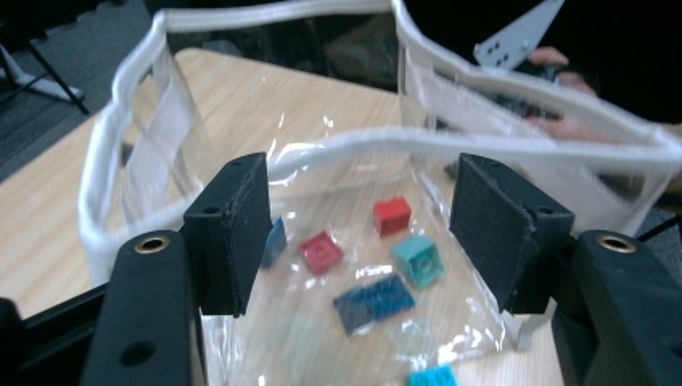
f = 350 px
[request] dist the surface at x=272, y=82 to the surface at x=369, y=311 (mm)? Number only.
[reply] 369
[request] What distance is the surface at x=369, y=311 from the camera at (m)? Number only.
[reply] 0.299
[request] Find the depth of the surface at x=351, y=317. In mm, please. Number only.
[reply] 296
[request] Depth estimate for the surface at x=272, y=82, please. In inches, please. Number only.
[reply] 20.5
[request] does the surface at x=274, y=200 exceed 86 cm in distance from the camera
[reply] No.
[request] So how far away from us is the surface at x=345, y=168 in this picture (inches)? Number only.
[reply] 16.1
